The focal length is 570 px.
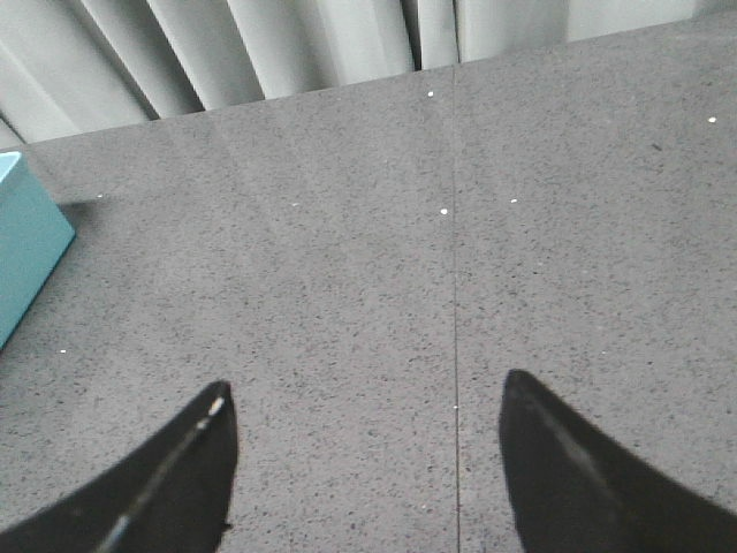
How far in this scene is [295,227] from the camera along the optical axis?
530 mm

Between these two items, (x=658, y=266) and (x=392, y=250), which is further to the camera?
(x=392, y=250)

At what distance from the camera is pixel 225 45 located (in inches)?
27.22

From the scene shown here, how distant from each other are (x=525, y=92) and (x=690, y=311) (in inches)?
11.36

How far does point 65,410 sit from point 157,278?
0.14 meters

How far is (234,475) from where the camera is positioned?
10.7cm

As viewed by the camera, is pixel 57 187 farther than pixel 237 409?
Yes

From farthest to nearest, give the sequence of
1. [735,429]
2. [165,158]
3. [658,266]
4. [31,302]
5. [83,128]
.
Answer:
[83,128]
[165,158]
[31,302]
[658,266]
[735,429]

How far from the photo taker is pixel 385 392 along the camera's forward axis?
0.39 metres

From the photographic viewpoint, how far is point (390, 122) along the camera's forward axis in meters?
0.60

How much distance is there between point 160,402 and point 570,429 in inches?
15.86

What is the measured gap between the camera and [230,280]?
1.654ft

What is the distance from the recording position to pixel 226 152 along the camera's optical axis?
643 mm

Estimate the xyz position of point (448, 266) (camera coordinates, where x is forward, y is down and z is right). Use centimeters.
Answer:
(45.1, 0.3, 6.7)

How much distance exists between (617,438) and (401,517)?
0.13m

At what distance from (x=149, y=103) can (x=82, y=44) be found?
0.334ft

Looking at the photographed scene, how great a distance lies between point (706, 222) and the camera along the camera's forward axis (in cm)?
41.5

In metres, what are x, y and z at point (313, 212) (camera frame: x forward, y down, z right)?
(0.537, -0.048, -0.049)

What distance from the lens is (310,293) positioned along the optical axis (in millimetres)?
471

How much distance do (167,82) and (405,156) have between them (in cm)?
35.2

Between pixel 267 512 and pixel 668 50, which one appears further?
pixel 668 50

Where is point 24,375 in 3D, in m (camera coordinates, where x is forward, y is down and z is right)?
(0.492, 0.096, -0.292)

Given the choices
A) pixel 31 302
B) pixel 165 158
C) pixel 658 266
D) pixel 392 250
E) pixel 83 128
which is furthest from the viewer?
pixel 83 128
